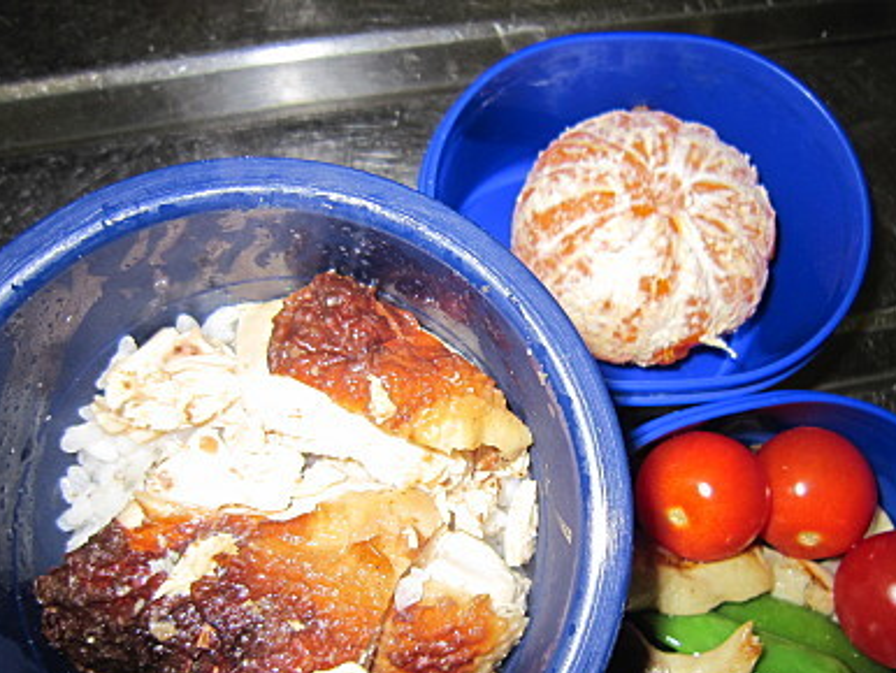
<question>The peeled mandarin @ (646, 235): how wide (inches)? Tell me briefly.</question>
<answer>roughly 2.1 in</answer>
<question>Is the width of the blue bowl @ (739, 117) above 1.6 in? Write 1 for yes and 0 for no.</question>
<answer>1</answer>
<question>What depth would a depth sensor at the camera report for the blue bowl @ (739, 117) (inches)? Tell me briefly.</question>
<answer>11.7 in, roughly.</answer>
